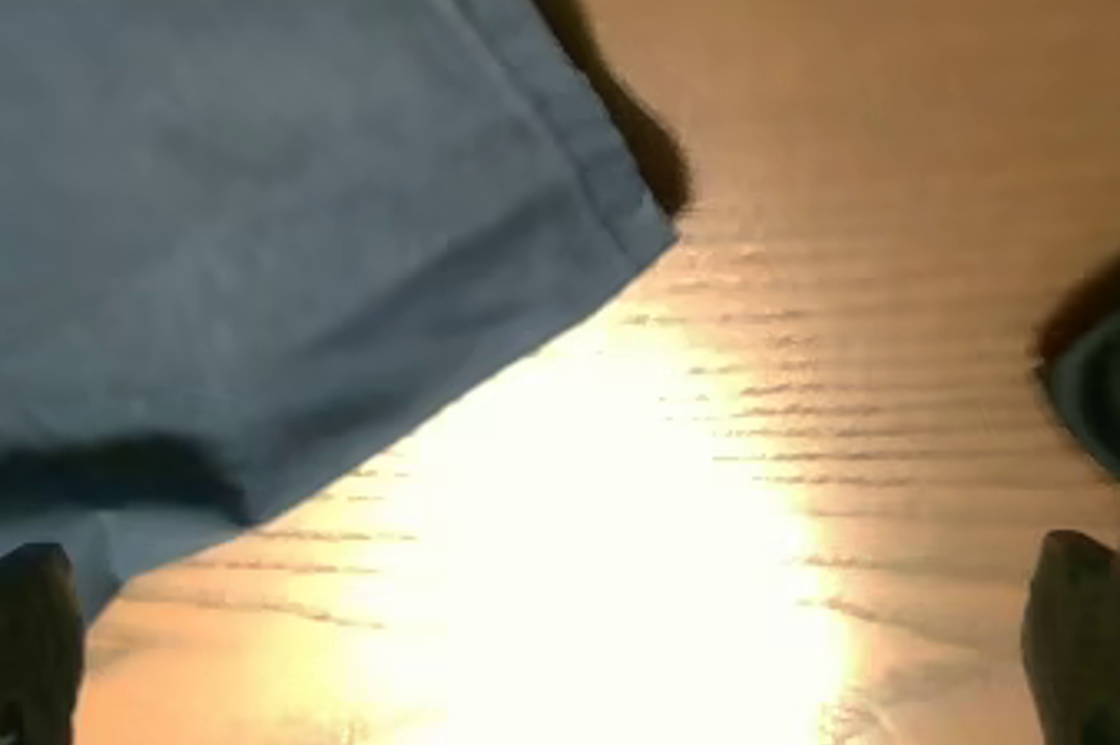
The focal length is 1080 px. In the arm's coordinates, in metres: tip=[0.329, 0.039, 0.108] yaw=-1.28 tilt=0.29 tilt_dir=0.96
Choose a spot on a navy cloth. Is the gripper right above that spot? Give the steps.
Navy cloth: pixel (64, 167)
Going straight down, the gripper lands at: (661, 288)
Gap right in the image ≈ -0.131 m
Gap up in the image ≈ 0.019 m
Image right, in the arm's axes = (cos(yaw), sin(yaw)) = (cos(-1.28), sin(-1.28)) = (0.287, -0.958)
Image up, in the arm's axes = (-sin(yaw), cos(yaw)) = (0.958, 0.287)
Move = gap right × image right + gap up × image up = -0.131 × (0.287, -0.958) + 0.019 × (0.958, 0.287) = (-0.019, 0.131) m
New position = tip + move = (0.329, 0.039) + (-0.019, 0.131) = (0.310, 0.170) m
Length of the move = √((-0.019)² + 0.131²) = 0.132 m
Lined up (within 0.02 m)? 0.132 ≥ 0.02, so no
